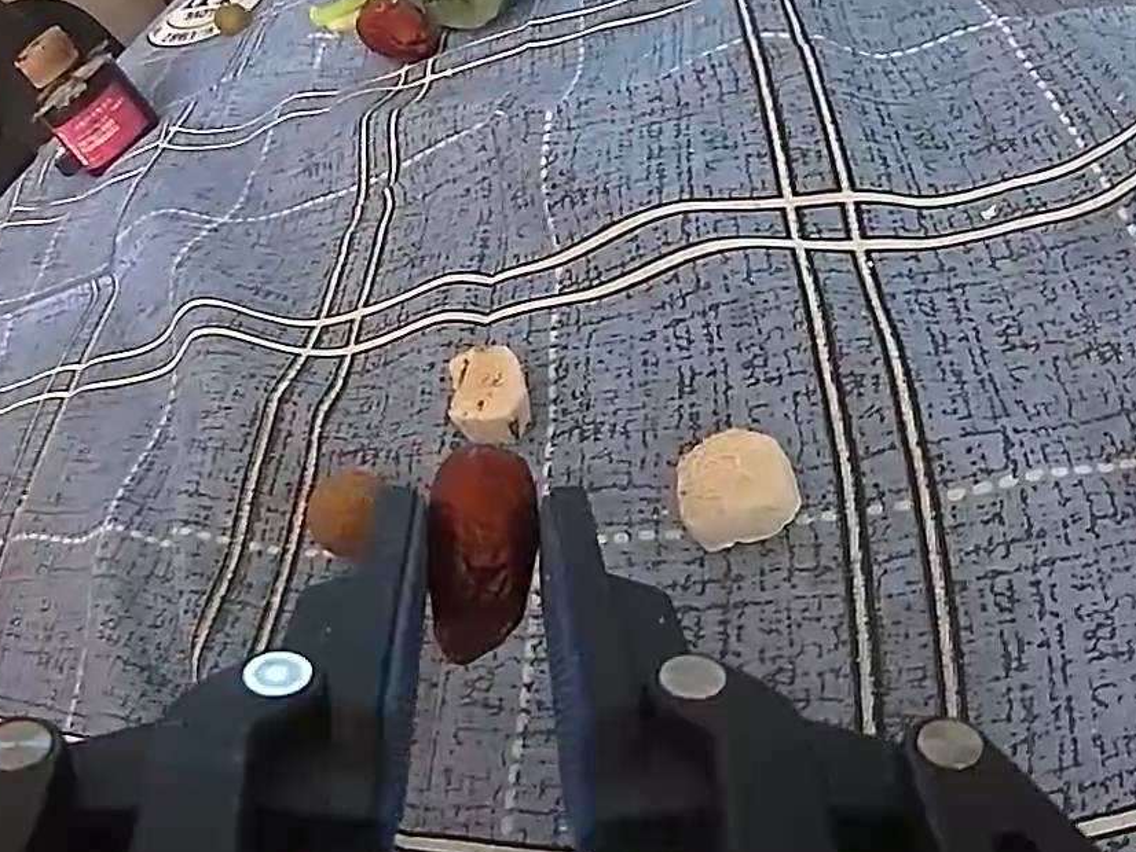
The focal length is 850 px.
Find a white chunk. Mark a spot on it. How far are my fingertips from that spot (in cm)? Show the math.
Where the fingertips would meet: pixel (482, 538), depth ≈ 12.9 cm
White chunk: pixel (733, 480), depth ≈ 16.0 cm
Ahead = object depth - fingertip depth = 16.0 - 12.9 = 3.1 cm
Right of the fingertips ≈ 5.0 cm
Down from the fingertips ≈ -0.2 cm
Distance = √(ahead² + right² + down²) = √(3.1² + 5.0² + (-0.2)²) = 5.9 cm
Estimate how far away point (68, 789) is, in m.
0.064
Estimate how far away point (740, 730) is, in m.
0.068
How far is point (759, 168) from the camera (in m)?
0.216
